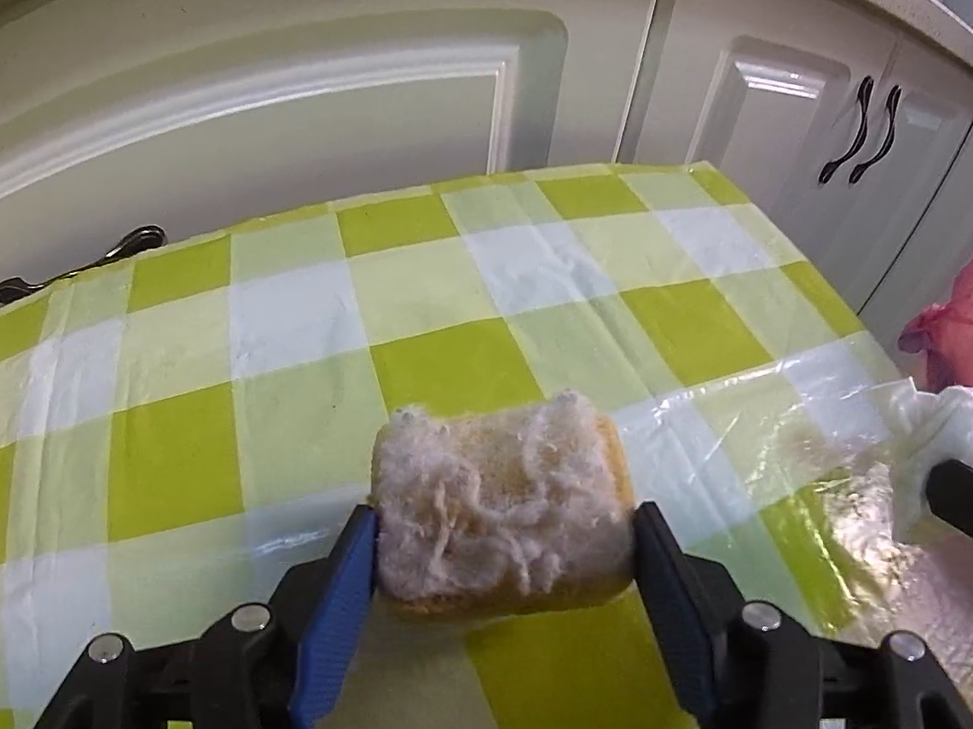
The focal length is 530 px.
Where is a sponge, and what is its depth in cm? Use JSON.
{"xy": [506, 512], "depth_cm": 11.7}
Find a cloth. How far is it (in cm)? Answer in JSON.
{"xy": [123, 450], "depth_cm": 16.2}
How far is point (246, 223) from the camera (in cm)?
24.5
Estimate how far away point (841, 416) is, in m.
0.208
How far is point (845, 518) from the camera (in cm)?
17.6
